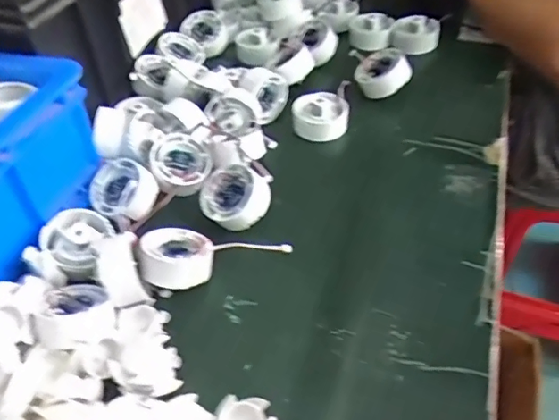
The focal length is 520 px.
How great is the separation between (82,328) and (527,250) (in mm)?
1383

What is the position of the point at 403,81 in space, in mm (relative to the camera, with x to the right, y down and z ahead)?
(135, -140, 563)

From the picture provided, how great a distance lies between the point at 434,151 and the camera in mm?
508

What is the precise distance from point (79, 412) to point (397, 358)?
211mm

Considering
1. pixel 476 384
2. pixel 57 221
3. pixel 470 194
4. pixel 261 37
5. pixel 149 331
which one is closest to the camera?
pixel 476 384

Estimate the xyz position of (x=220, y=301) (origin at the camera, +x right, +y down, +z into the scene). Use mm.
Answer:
(-46, 72, 404)

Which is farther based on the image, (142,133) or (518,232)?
(518,232)

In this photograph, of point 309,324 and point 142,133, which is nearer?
point 309,324

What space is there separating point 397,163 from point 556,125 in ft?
1.408

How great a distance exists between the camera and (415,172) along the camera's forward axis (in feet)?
1.629

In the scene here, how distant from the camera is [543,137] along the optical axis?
816mm

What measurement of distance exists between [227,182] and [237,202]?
2.3 cm

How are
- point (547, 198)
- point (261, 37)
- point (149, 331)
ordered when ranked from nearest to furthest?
point (149, 331) → point (261, 37) → point (547, 198)

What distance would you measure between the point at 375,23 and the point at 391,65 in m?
0.110

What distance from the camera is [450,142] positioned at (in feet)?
1.680

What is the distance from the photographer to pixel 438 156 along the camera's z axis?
1.649 feet

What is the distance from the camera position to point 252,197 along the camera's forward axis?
1.402 ft

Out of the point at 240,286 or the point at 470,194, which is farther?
the point at 470,194

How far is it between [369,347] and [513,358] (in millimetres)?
675

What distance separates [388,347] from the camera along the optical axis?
14.43 inches

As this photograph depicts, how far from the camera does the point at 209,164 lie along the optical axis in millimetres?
478

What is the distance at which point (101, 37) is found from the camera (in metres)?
0.502

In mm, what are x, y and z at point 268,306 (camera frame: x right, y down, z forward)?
(-9, 75, 400)
